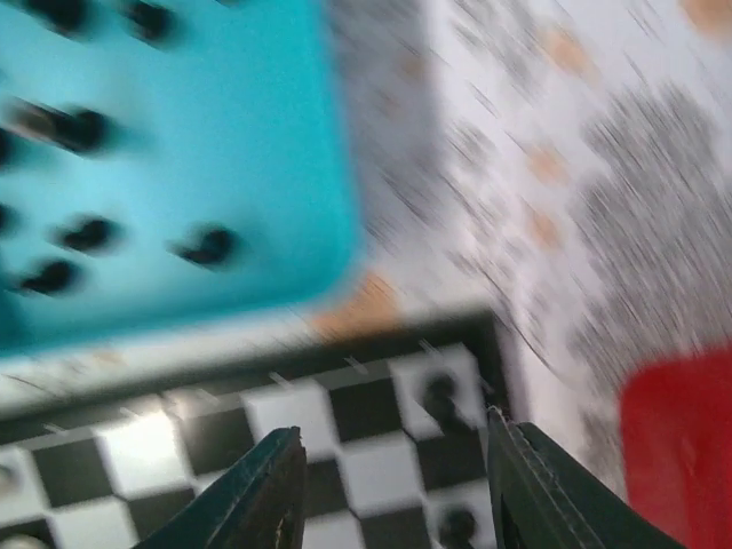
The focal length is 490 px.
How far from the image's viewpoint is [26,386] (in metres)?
0.23

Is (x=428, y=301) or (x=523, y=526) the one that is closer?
(x=523, y=526)

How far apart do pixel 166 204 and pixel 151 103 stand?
40mm

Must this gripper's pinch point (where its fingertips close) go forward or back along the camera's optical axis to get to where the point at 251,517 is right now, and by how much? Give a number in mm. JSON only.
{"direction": "back", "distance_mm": 29}

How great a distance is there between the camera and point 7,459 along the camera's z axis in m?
0.21

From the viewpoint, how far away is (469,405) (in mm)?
208

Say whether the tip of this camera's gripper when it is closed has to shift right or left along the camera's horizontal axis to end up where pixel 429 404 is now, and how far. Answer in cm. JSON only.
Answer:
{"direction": "right", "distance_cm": 1.9}

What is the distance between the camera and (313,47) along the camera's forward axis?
197 mm

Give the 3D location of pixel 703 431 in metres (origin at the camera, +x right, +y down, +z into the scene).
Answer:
(0.163, 0.076, 0.224)

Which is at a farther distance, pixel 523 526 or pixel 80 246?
pixel 80 246

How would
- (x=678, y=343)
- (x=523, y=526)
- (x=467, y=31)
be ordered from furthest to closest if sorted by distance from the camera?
1. (x=678, y=343)
2. (x=467, y=31)
3. (x=523, y=526)

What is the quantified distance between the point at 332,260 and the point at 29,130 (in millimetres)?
119

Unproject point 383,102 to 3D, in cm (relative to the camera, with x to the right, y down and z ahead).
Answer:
(0.8, -7.1, 20.4)

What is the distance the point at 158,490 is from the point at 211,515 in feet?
0.59

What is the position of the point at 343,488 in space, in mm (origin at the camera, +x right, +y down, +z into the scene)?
(-9, 94, 215)

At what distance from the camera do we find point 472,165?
0.681ft

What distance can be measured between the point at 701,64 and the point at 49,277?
28.8cm

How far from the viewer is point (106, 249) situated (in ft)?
0.70

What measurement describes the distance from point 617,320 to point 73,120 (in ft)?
0.80

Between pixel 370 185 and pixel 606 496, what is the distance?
0.17m

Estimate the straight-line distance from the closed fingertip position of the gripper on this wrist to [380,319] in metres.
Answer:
0.12

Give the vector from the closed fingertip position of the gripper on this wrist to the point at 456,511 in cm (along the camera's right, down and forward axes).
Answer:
(3.3, 7.2, 12.2)

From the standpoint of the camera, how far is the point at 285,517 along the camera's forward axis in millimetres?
82

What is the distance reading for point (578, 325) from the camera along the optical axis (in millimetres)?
219

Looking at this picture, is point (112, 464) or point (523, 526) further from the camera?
point (112, 464)

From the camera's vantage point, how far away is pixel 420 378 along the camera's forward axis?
206 millimetres

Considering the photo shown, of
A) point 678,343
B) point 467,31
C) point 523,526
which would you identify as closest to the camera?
point 523,526
